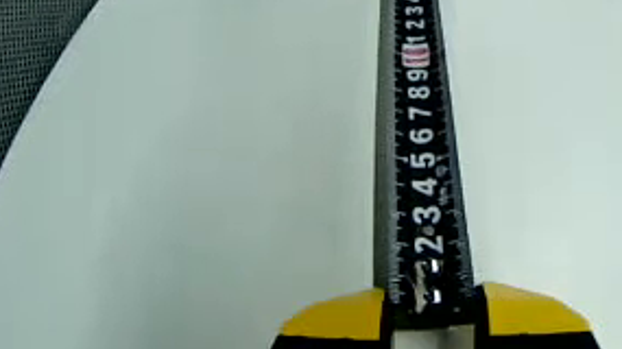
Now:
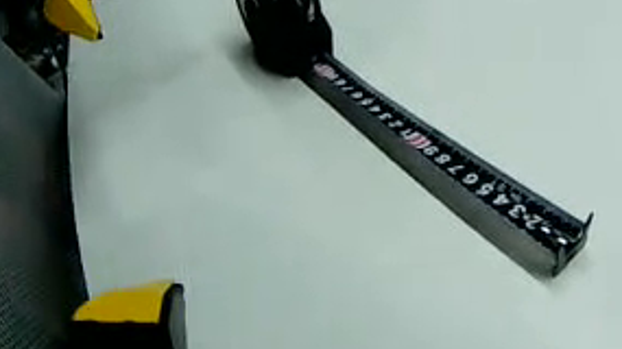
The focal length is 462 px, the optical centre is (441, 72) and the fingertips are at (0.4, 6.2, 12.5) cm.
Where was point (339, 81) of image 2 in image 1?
out of view
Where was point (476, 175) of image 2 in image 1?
[432, 135]
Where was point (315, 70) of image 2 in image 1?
out of view
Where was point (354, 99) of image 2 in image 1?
out of view
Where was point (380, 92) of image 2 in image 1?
out of view
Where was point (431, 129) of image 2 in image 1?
[441, 52]
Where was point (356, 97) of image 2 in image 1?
out of view
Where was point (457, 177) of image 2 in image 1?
[407, 124]
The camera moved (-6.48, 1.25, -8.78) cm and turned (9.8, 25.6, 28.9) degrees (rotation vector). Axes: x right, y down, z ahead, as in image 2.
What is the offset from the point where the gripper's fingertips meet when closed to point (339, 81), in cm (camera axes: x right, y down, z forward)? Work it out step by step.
Match in image 1: out of view, so can't triangulate
Depth ~ 29.5 cm
Right of the camera ~ -6.7 cm
Down from the camera ~ 0.6 cm
Offset = (right, down, depth) - fingertips = (-6.7, 0.6, 29.5) - (0.4, 6.2, 12.5) = (-7.1, -5.6, 17.0) cm
If I closed now, would that point be between the fingertips? no
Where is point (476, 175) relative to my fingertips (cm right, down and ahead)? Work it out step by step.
Match in image 1: (432, 135)
Lens distortion: small
Without the rotation = (432, 135) rotated by (-9.8, -25.6, -28.9) degrees = (273, 279)
Disparity in x = 273 - 476 = -203 px
Pixels from centre = 273 - 441 = -168 px
Depth = (focal length * move right - pixels from centre * move ahead) / disparity = (462 * (-6.48) - (-168) * (-8.78)) / (-203) = (-2993.76 - 1475.04) / (-203) = -4468.8 / (-203) = 22.0 cm
Right of the camera = (x - centre x) * depth / focal length = (476 - 441) * 22.0 / 462 = 1.7 cm
Down from the camera = (y - centre y) * depth / focal length = (175 - 72) * 22.0 / 462 = 4.9 cm
Offset = (right, down, depth) - fingertips = (1.7, 4.9, 22.0) - (0.4, 6.2, 12.5) = (1.3, -1.3, 9.5) cm
If I closed now, would that point be between the fingertips? no
